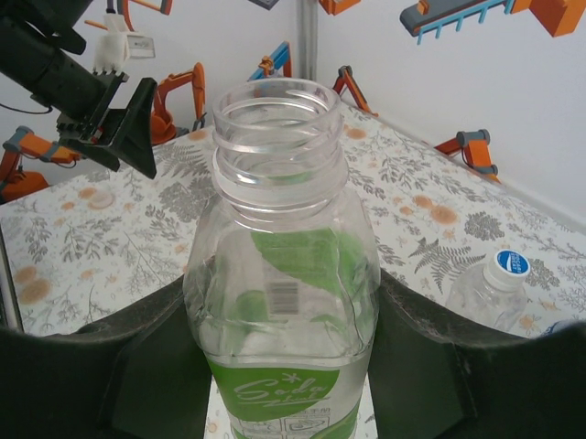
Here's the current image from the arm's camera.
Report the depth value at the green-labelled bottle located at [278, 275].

91 millimetres

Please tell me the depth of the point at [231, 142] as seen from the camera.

84 millimetres

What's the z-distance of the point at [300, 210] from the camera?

91 millimetres

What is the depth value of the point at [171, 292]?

102 millimetres

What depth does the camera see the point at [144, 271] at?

507 millimetres

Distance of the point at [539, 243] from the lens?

521 millimetres

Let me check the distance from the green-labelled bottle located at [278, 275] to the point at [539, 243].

562 millimetres

